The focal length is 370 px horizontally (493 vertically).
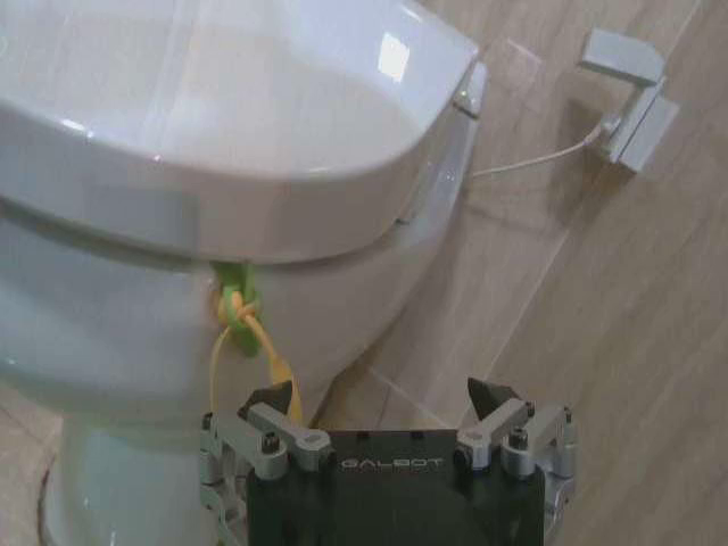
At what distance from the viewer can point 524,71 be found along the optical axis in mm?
619

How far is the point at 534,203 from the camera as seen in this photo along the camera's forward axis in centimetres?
65.6

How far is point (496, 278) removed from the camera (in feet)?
2.294

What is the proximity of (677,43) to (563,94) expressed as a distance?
154 mm

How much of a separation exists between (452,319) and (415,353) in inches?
3.61

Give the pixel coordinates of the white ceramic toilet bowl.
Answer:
(138,341)

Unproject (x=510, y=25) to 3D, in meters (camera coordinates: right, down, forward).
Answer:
(0.238, -0.322, 0.615)

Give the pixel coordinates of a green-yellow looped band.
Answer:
(237, 311)

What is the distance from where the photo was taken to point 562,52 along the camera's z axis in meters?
0.598

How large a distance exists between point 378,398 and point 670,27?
2.231 ft

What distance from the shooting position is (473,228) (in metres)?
0.694

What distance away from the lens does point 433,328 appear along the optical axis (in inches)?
29.16

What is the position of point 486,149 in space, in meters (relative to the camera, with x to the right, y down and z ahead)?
(0.212, -0.177, 0.663)

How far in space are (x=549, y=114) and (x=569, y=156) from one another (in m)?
0.063

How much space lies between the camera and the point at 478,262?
0.703 metres

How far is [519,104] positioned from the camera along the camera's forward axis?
2.072ft
